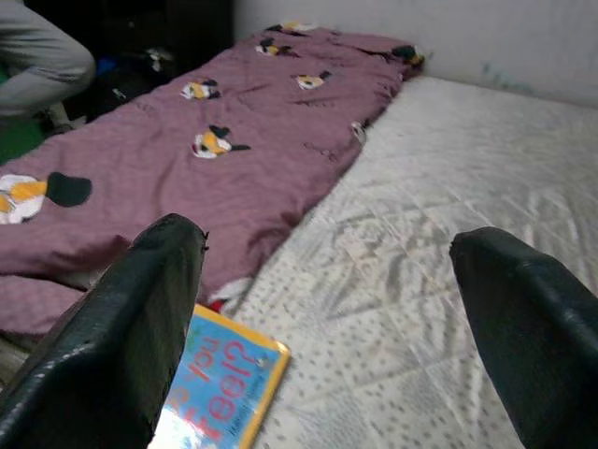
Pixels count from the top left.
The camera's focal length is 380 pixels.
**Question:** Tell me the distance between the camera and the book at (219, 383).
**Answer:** About 43.3 centimeters.

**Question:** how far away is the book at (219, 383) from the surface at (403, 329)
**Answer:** About 24.8 centimeters.

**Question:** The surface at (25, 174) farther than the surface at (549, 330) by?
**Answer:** About 66.1 centimeters.

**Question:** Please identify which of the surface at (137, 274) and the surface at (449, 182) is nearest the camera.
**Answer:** The surface at (137, 274).

